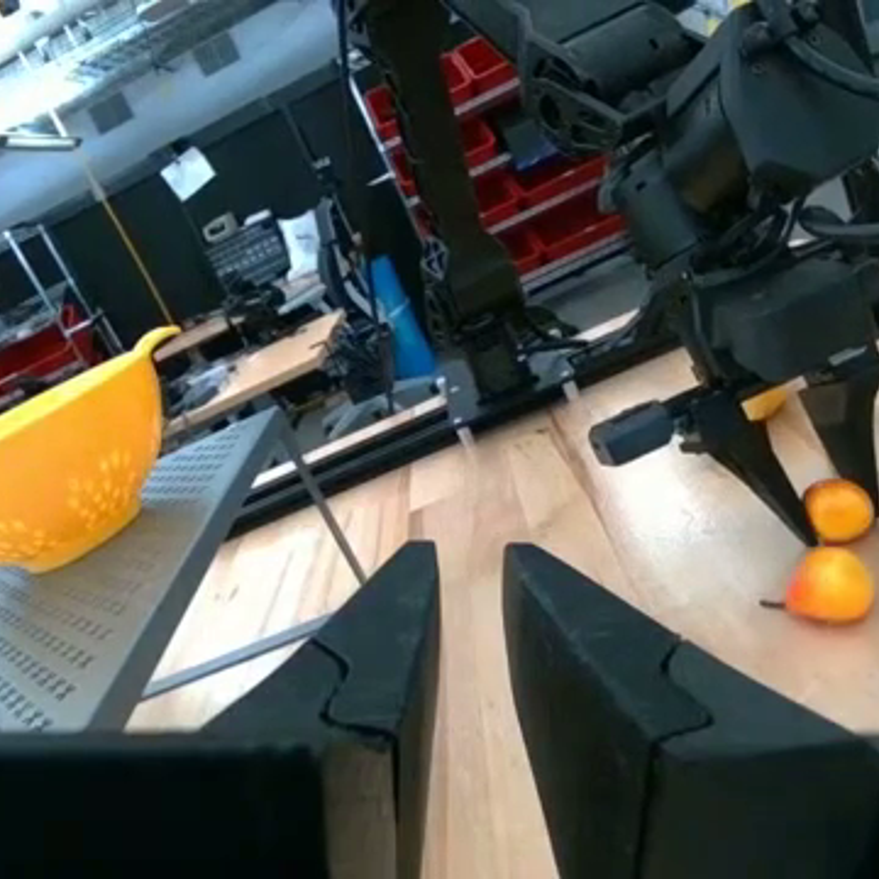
Operator: Moving left or right — which one takes the gripper toward the yellow colander?
Robot: Left.
Operator: Left or right: in which direction does the small red-orange toy pear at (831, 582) need to move to be horizontally centred, with the camera kept still?
Robot: Left.
Operator: Determine whether a 300 millimetres forward translation of the gripper leaves the fingertips short of the point level with the yellow colander. (yes/no)
Robot: No.
